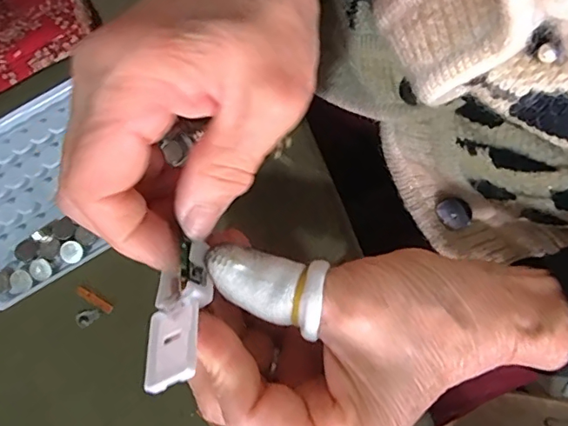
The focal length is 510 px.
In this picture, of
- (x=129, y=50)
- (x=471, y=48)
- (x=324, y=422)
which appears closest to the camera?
(x=129, y=50)

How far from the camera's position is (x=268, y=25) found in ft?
0.51

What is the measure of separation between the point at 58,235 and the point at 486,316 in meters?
0.21

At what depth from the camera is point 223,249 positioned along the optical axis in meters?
0.19

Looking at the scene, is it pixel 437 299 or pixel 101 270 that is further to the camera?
pixel 101 270

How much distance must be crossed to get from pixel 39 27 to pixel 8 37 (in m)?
0.02

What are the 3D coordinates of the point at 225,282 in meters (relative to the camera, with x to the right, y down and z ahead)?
(-0.021, 0.025, 0.182)

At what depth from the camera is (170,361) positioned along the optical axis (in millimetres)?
164

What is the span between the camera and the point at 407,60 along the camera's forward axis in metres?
0.21

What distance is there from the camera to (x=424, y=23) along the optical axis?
0.650 ft

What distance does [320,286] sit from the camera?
0.573 ft

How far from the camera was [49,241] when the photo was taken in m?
0.26

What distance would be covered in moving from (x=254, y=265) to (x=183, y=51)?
79mm

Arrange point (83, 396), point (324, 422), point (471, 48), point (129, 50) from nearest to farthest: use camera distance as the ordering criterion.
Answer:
point (129, 50) → point (324, 422) → point (471, 48) → point (83, 396)

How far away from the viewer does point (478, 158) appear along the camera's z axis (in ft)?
0.88

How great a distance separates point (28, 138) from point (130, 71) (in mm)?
171

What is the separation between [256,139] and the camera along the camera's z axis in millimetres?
164

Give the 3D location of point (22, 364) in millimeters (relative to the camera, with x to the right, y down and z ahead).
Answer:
(-136, 79, 265)

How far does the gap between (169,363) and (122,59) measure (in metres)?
0.10

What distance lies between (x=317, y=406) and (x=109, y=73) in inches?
4.81

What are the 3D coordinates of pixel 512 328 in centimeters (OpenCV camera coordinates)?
(8.5, 4.3, 18.7)

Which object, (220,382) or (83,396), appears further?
(83,396)
